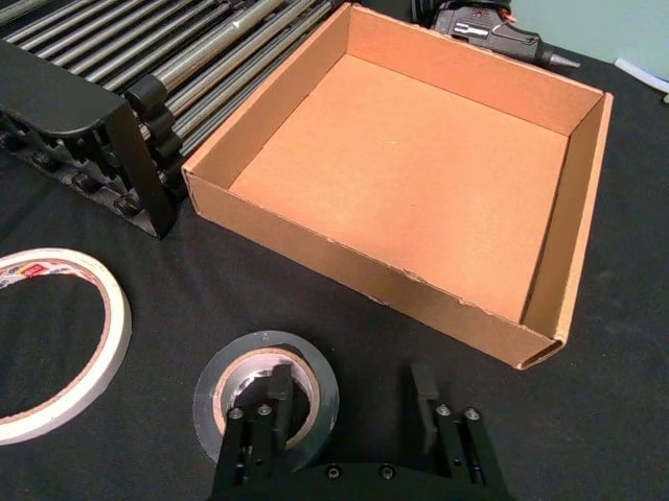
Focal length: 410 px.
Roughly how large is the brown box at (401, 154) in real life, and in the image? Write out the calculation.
Real span ≈ 20.1 cm
Edges: (261, 87), (585, 242)
Apparent span = √((585 - 261)² + (242 - 87)²) = 359 px
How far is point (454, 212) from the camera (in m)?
0.26
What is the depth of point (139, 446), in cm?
17.7
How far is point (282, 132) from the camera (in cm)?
28.5
